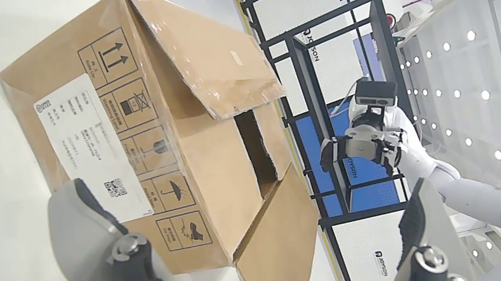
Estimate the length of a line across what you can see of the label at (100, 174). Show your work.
True size ≈ 12.4 cm
Edges: (59, 87), (123, 222)
Size in pixels = √((123 − 59)² + (222 − 87)²) = 149 px
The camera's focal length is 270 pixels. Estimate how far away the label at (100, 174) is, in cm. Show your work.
Distance = focal length × true size / size in pixels = 270 × 12.4 / 149 = 22.5 cm
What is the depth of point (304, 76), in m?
1.068
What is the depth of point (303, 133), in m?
3.307
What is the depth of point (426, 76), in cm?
625.6
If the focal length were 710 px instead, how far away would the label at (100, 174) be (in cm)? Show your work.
Distance = focal length × true size / size in pixels = 710 × 12.4 / 149 = 59.1 cm
